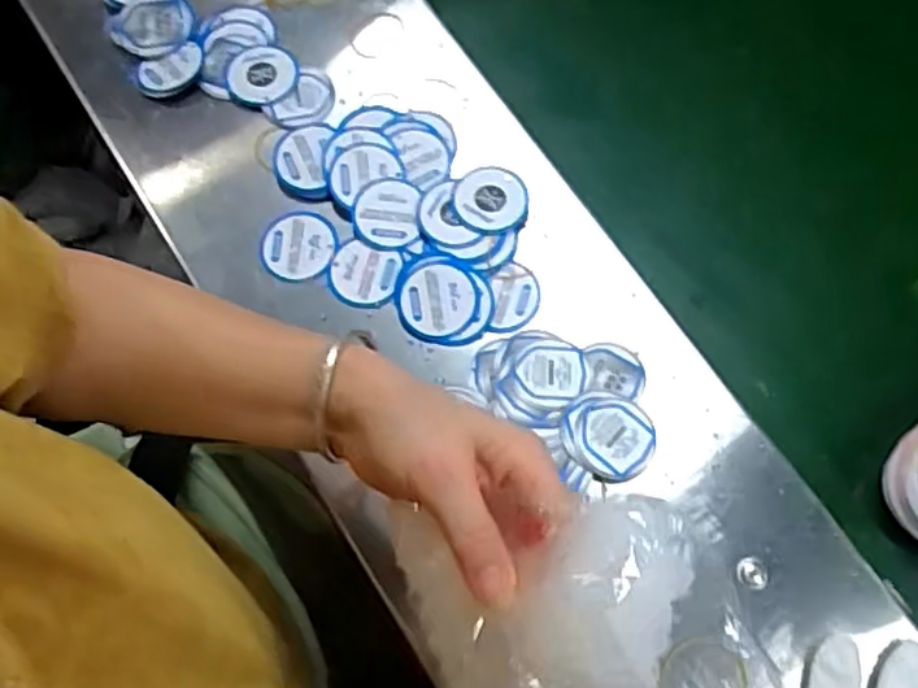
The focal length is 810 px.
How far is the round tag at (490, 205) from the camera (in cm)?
51.8
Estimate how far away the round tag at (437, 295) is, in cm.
50.1
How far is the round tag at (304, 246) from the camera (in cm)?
51.5
